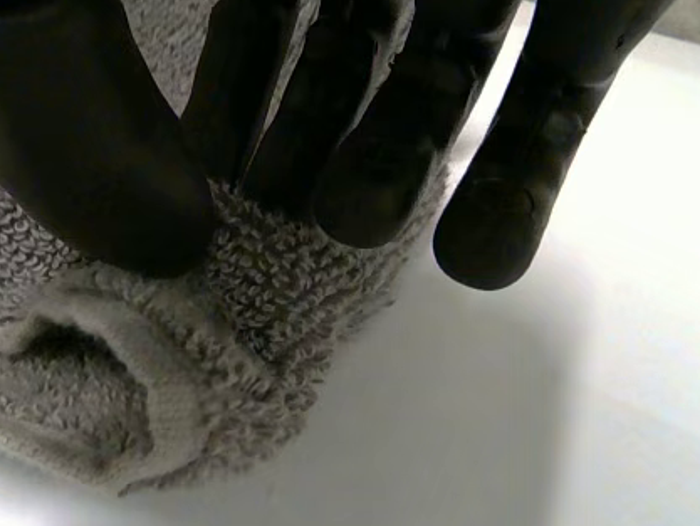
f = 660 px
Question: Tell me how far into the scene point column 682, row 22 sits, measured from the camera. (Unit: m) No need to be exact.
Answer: roughly 0.59 m

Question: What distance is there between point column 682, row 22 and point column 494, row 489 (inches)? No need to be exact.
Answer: roughly 21 in

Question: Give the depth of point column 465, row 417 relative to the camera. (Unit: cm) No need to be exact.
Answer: roughly 20 cm

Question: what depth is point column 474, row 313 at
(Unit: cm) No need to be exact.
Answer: roughly 24 cm

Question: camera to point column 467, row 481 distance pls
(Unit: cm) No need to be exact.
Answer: roughly 18 cm

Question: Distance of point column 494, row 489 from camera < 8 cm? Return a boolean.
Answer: false

